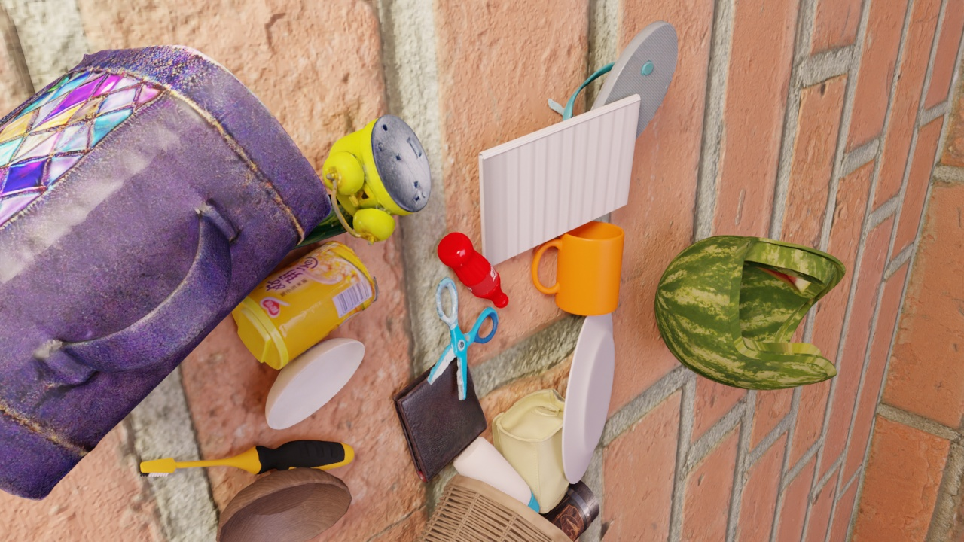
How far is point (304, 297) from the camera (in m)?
0.533
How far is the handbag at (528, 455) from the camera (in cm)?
87.8
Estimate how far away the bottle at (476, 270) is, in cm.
73.3
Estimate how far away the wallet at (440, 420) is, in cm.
75.8
